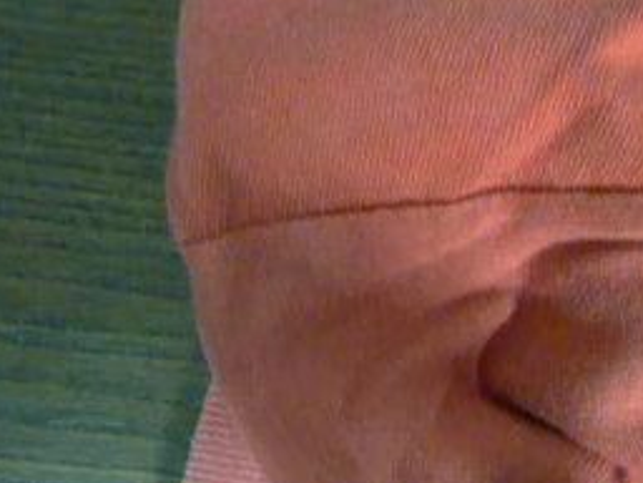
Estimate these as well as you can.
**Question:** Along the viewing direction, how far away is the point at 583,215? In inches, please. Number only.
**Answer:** 4.8

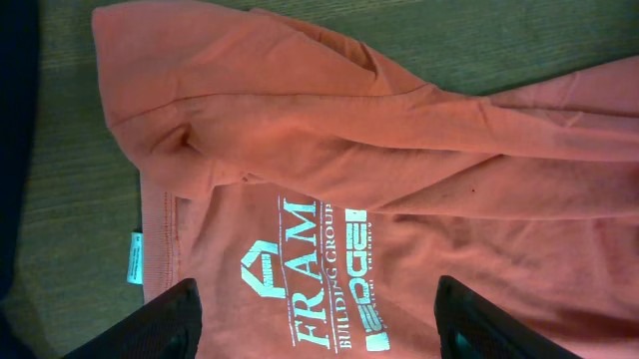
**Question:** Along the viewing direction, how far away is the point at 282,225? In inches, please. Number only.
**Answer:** 8.5

